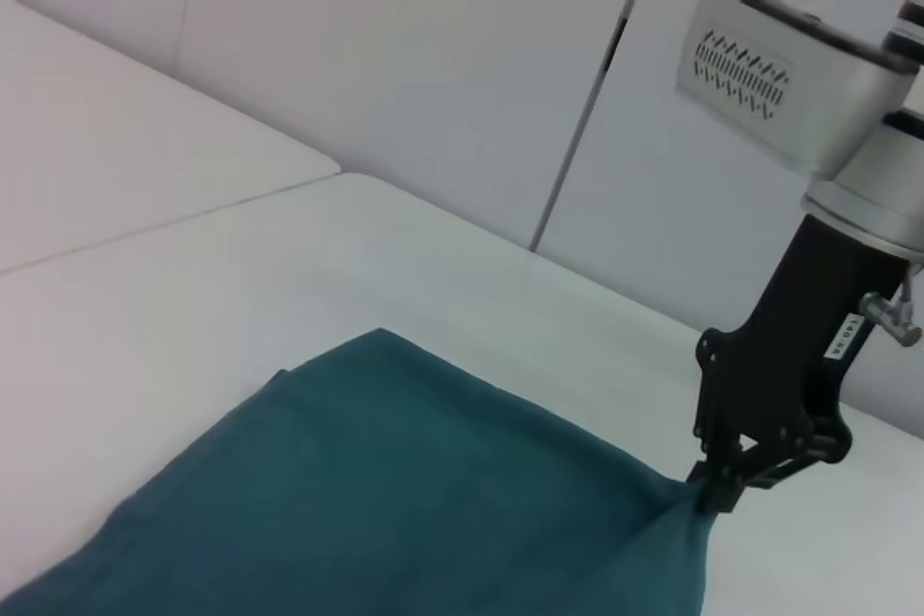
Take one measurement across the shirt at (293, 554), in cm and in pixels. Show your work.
Physical span ≈ 29.7 cm
Edge pixels: (72, 554), (705, 554)
Apparent span = 705 - 72 = 633 px
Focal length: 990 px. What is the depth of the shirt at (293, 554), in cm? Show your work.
Distance from the camera = focal length × physical span / apparent span = 990 × 29.7 / 633 = 46.5 cm
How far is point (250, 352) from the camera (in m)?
0.540
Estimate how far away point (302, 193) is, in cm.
77.0
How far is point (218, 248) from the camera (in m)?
0.635
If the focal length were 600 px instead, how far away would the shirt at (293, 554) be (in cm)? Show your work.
Distance from the camera = focal length × physical span / apparent span = 600 × 29.7 / 633 = 28.2 cm
